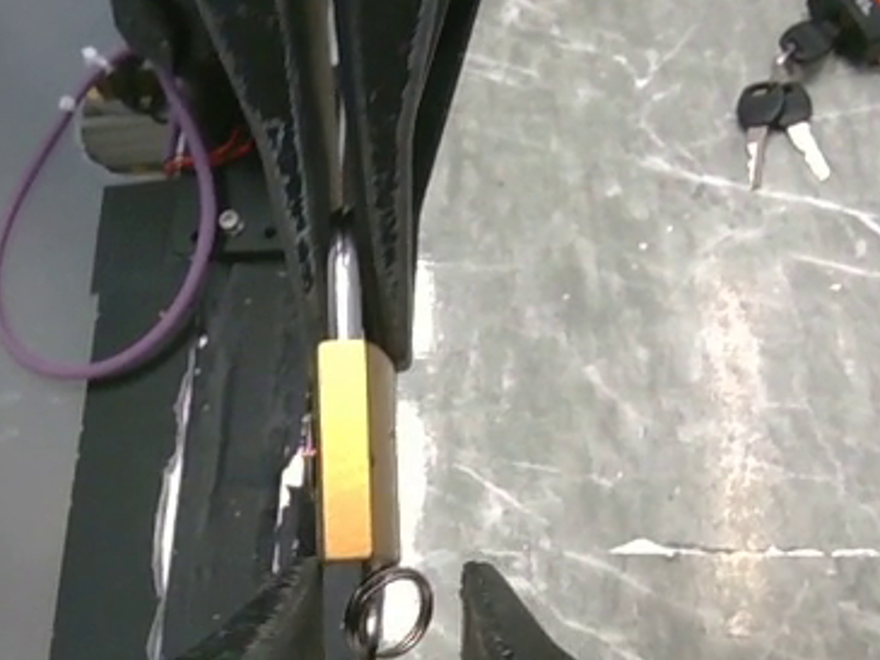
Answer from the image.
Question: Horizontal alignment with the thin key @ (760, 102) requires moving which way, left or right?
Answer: Pretty sure it's right.

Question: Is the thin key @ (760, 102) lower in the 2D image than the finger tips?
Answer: No.

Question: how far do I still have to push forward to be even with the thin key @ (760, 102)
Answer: 13.8 inches.

